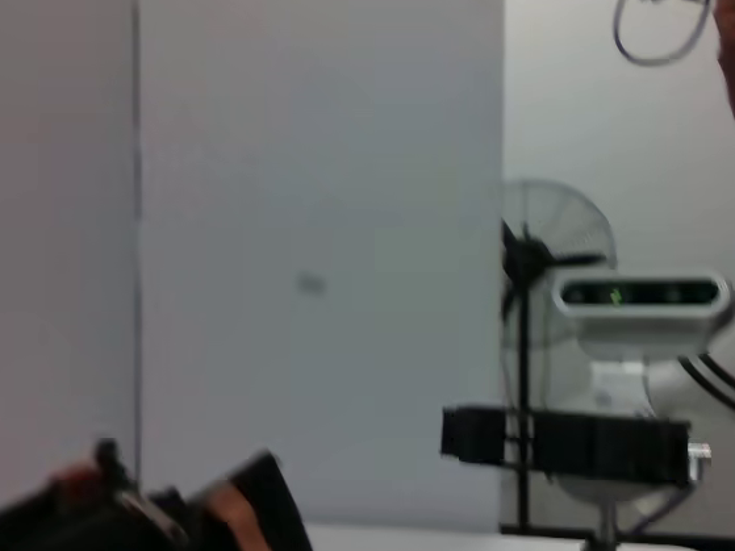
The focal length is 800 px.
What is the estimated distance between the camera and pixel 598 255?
2385 mm

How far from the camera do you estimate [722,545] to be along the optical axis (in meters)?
2.47

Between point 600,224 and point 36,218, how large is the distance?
1.94m

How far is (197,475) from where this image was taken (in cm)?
88.4

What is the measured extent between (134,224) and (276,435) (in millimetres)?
278

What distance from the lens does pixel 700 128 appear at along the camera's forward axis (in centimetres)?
235.2

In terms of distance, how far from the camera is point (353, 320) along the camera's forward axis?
84.5 cm

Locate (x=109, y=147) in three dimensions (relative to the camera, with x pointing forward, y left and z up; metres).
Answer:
(0.827, 0.263, 0.130)

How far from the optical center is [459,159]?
819 mm

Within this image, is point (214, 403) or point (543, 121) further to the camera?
point (543, 121)

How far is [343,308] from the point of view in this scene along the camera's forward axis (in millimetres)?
846

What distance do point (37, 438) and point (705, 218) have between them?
2.10 m

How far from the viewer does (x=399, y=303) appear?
0.84m

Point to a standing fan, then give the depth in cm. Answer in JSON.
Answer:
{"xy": [539, 258], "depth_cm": 229.9}

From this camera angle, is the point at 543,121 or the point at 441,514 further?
the point at 543,121

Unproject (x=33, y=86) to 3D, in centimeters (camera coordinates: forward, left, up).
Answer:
(70.1, 28.8, 16.3)

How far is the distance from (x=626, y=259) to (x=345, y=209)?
1746 millimetres
